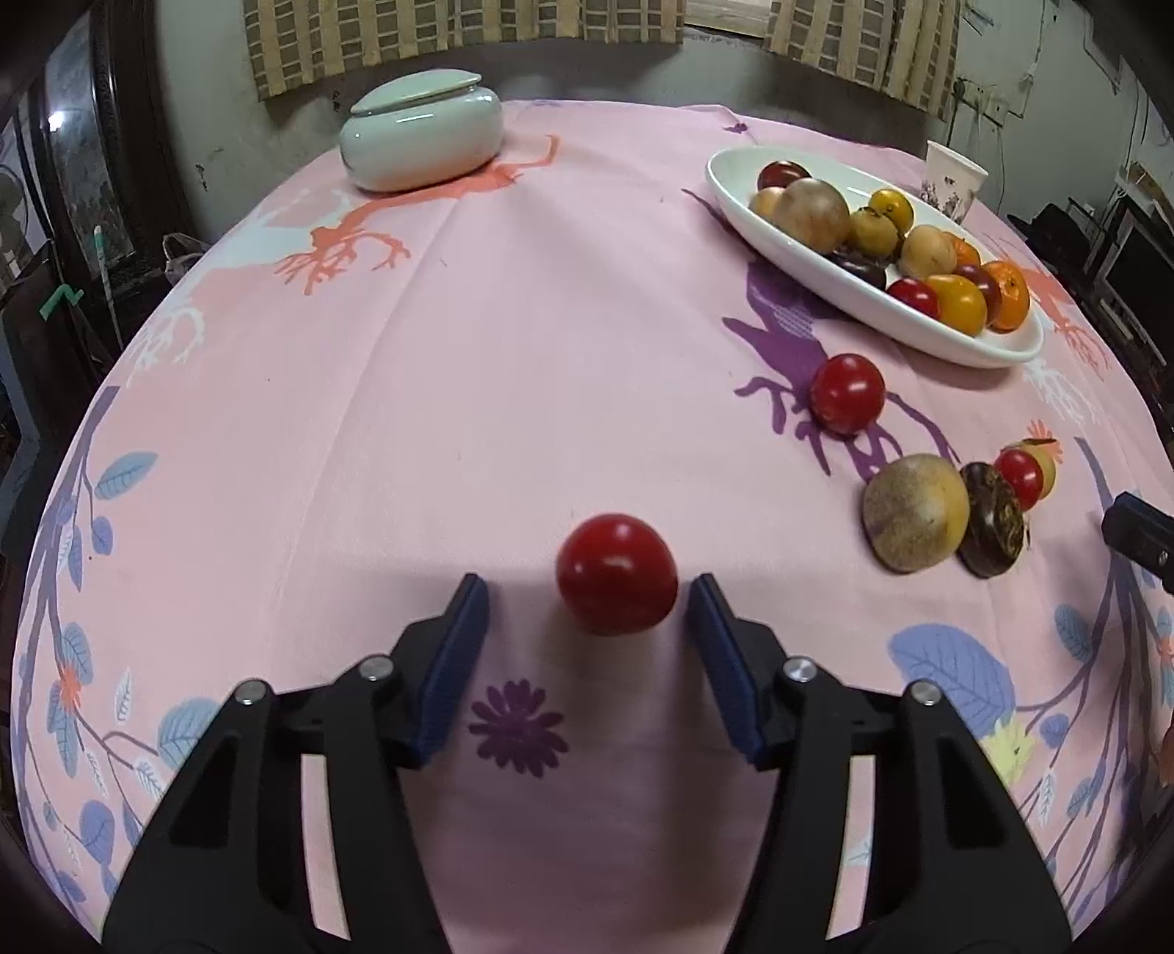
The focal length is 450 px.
**Question:** Does the red cherry tomato measure less than 10 mm from side to side?
**Answer:** nope

**Question:** Okay, the red cherry tomato versus the white oval plate: which one's closer to the camera?
**Answer:** the red cherry tomato

**Question:** Is it the tan round fruit or the pale green lidded jar that's closer to the camera?
**Answer:** the tan round fruit

